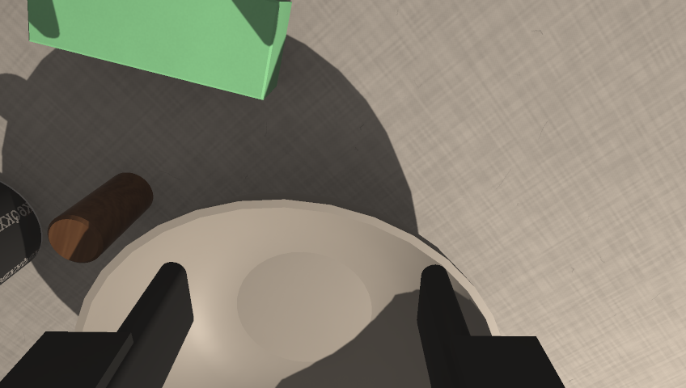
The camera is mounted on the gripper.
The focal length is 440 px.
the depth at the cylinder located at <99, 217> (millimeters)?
Estimated at 171 millimetres.
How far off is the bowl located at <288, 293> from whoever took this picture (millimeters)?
228 millimetres from the camera.
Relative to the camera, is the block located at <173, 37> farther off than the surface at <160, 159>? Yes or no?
No
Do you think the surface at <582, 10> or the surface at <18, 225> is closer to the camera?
The surface at <582, 10>, by the look of it.
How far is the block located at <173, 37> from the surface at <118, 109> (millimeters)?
62 millimetres
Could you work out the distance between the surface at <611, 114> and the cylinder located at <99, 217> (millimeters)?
roughly 217 millimetres
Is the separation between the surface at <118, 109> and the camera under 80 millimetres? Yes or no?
No
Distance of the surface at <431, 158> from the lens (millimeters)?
200 millimetres from the camera.
